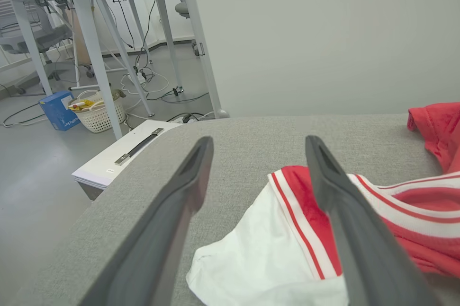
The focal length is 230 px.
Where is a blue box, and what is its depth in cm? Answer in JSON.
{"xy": [63, 118], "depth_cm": 133.2}
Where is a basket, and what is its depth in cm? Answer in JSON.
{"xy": [93, 117], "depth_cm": 121.1}
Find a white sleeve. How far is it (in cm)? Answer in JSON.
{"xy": [247, 266], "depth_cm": 19.7}
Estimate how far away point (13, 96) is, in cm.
217.7
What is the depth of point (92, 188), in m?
0.69
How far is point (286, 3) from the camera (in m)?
0.52
